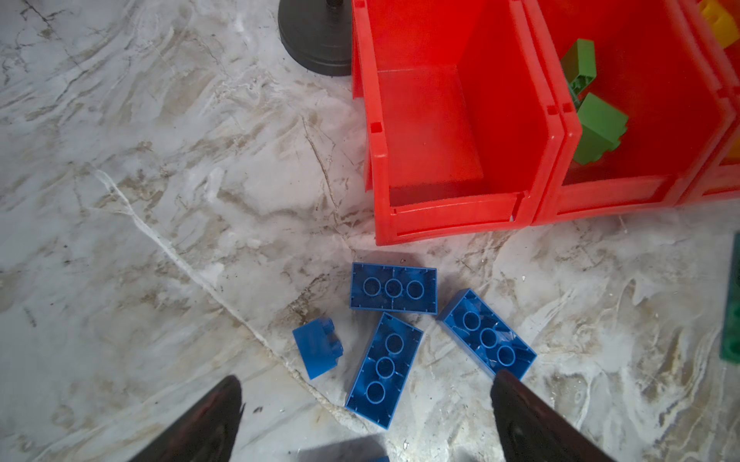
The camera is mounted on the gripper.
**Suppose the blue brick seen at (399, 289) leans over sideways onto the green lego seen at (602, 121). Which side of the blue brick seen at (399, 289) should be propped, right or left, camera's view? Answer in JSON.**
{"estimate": "right"}

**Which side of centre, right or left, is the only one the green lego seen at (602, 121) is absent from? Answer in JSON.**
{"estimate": "left"}

